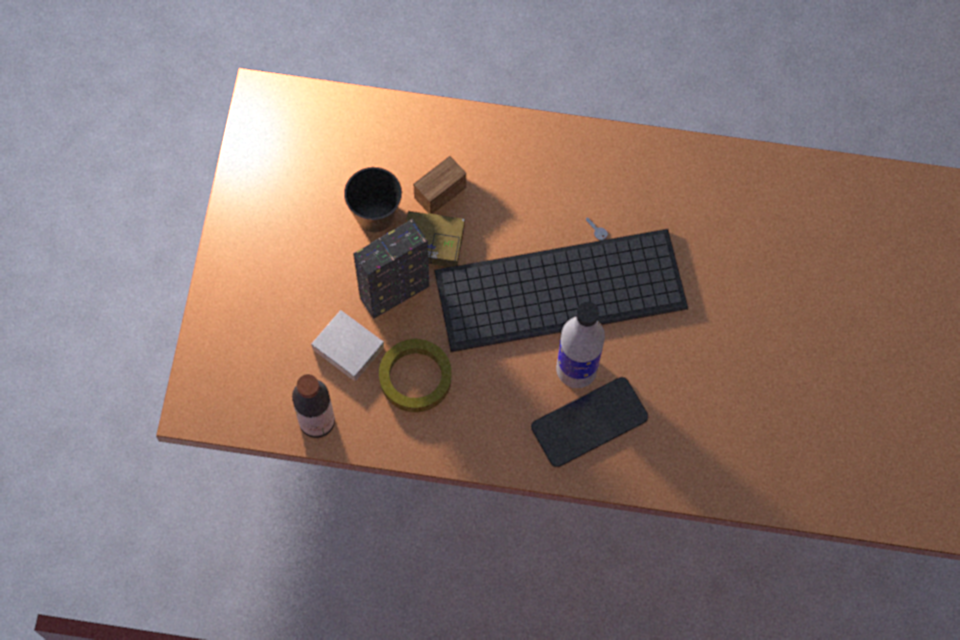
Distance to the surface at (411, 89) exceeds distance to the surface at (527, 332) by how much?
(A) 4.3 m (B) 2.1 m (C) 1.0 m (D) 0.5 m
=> C
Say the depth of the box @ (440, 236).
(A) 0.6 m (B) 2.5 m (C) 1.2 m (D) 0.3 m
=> B
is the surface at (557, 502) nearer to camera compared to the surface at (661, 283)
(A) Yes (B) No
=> B
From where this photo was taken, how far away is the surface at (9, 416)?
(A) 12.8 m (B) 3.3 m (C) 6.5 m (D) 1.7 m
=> B
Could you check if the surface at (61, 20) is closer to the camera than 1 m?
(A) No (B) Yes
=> A
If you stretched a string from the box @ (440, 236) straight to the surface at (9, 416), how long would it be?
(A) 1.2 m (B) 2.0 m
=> A
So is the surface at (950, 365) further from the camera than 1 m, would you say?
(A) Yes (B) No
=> A
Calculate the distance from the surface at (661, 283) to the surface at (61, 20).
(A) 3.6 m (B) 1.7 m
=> B
